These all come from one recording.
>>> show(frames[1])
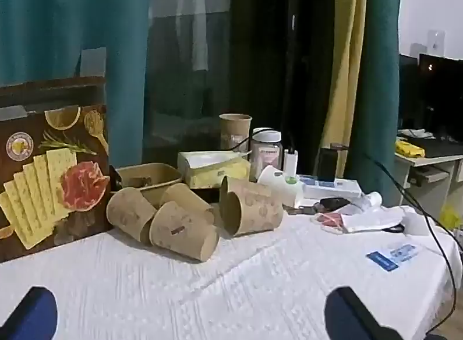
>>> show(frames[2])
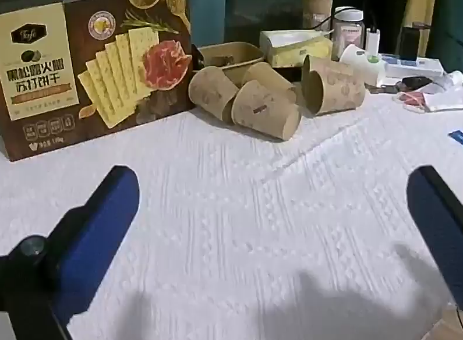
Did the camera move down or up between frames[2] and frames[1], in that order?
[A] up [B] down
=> A
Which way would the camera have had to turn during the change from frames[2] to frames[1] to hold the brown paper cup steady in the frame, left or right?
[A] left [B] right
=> A
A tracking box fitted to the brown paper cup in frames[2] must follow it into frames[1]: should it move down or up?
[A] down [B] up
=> A
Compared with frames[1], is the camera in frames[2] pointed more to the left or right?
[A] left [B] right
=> A
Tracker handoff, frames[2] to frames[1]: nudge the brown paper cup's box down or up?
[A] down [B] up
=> A
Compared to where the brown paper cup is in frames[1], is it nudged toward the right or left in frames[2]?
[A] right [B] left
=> A
